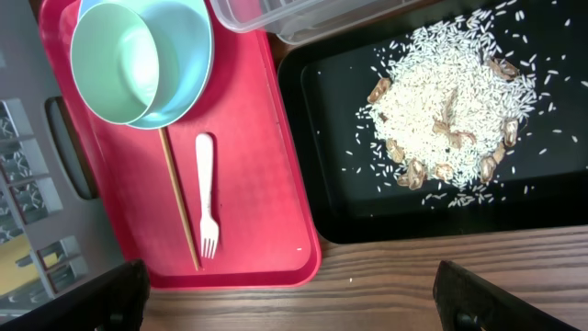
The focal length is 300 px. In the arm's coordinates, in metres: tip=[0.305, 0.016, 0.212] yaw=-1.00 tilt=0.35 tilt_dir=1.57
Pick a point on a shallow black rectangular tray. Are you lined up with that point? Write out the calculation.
Shallow black rectangular tray: pixel (327, 77)
Going straight down, the gripper lands at: (356, 150)
Offset right in the image ≈ -0.032 m
Offset up in the image ≈ 0.069 m
Image right, in the arm's axes = (cos(yaw), sin(yaw)) = (cos(-1.00), sin(-1.00)) = (0.540, -0.841)
Image up, in the arm's axes = (-sin(yaw), cos(yaw)) = (0.841, 0.540)
Move = offset right * image right + offset up * image up = -0.032 * (0.540, -0.841) + 0.069 * (0.841, 0.540) = (0.041, 0.064) m
Target = tip + move = (0.305, 0.016) + (0.041, 0.064) = (0.346, 0.080) m
Length of the move = sqrt(0.041^2 + 0.064^2) = 0.076 m
Lined up (within 0.02 m)? 0.076 >= 0.02, so no
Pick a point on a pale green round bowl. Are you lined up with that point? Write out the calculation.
Pale green round bowl: pixel (115, 60)
Going straight down, the gripper lands at: (356, 150)
Offset right in the image ≈ -0.282 m
Offset up in the image ≈ 0.092 m
Image right, in the arm's axes = (cos(yaw), sin(yaw)) = (cos(-1.00), sin(-1.00)) = (0.540, -0.841)
Image up, in the arm's axes = (-sin(yaw), cos(yaw)) = (0.841, 0.540)
Move = offset right * image right + offset up * image up = -0.282 * (0.540, -0.841) + 0.092 * (0.841, 0.540) = (-0.075, 0.287) m
Target = tip + move = (0.305, 0.016) + (-0.075, 0.287) = (0.230, 0.303) m
Length of the move = sqrt((-0.075)^2 + 0.287^2) = 0.297 m
Lined up (within 0.02 m)? 0.297 >= 0.02, so no
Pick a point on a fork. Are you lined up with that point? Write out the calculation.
Fork: pixel (209, 226)
Going straight down, the gripper lands at: (356, 150)
Offset right in the image ≈ -0.177 m
Offset up in the image ≈ -0.110 m
Image right, in the arm's axes = (cos(yaw), sin(yaw)) = (cos(-1.00), sin(-1.00)) = (0.540, -0.841)
Image up, in the arm's axes = (-sin(yaw), cos(yaw)) = (0.841, 0.540)
Move = offset right * image right + offset up * image up = -0.177 * (0.540, -0.841) + (-0.110) * (0.841, 0.540) = (-0.188, 0.089) m
Target = tip + move = (0.305, 0.016) + (-0.188, 0.089) = (0.117, 0.105) m
Length of the move = sqrt((-0.188)^2 + 0.089^2) = 0.208 m
Lined up (within 0.02 m)? 0.208 >= 0.02, so no
